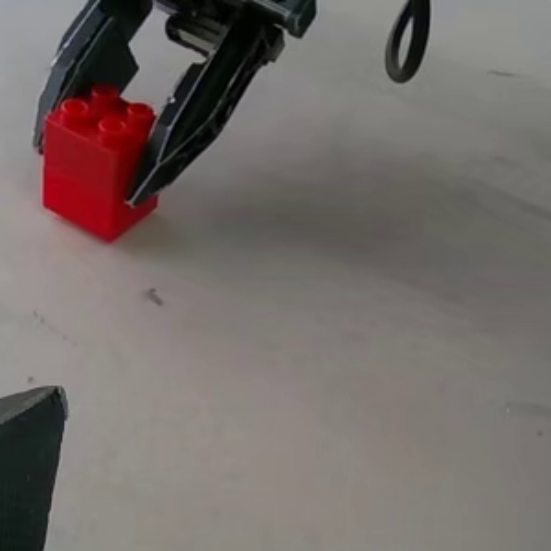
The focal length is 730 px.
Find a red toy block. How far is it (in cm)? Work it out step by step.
Position in the image: (96, 134)
Endpoints: (100, 87), (100, 237)
Span in pixels = 237 - 87 = 150 px
Actual span ≈ 5.0 cm
Distance from the camera = focal length · actual span / span in pixels = 730 · 5.0 / 150 = 24.3 cm
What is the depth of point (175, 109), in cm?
23.6
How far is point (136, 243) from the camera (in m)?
0.239
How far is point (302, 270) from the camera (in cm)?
24.7
